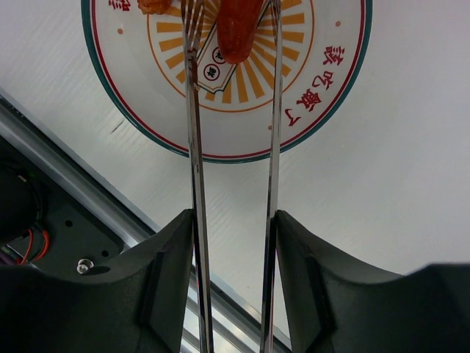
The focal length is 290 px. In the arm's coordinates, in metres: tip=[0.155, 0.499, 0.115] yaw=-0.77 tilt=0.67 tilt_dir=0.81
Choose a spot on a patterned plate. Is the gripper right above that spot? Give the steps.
Patterned plate: at (134, 48)
Spot straight below the gripper: (236, 179)
Gap right in the image ≈ -0.075 m
Gap up in the image ≈ 0.103 m
Image right, in the arm's axes = (cos(yaw), sin(yaw)) = (cos(-0.77), sin(-0.77)) = (0.718, -0.696)
Image up, in the arm's axes = (-sin(yaw), cos(yaw)) = (0.696, 0.718)
Move = gap right × image right + gap up × image up = -0.075 × (0.718, -0.696) + 0.103 × (0.696, 0.718) = (0.018, 0.126) m
New position = tip + move = (0.155, 0.499) + (0.018, 0.126) = (0.173, 0.625) m
Length of the move = √(0.018² + 0.126²) = 0.127 m
Lined up (within 0.02 m)? 0.127 ≥ 0.02, so no
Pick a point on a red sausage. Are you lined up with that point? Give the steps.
Red sausage: at (239, 15)
Spot straight below the gripper: (236, 179)
Gap right in the image ≈ 0.003 m
Gap up in the image ≈ 0.119 m
Image right, in the arm's axes = (cos(yaw), sin(yaw)) = (cos(-0.77), sin(-0.77)) = (0.718, -0.696)
Image up, in the arm's axes = (-sin(yaw), cos(yaw)) = (0.696, 0.718)
Move = gap right × image right + gap up × image up = 0.003 × (0.718, -0.696) + 0.119 × (0.696, 0.718) = (0.085, 0.083) m
New position = tip + move = (0.155, 0.499) + (0.085, 0.083) = (0.240, 0.582) m
Length of the move = √(0.085² + 0.083²) = 0.119 m
Lined up (within 0.02 m)? 0.119 ≥ 0.02, so no
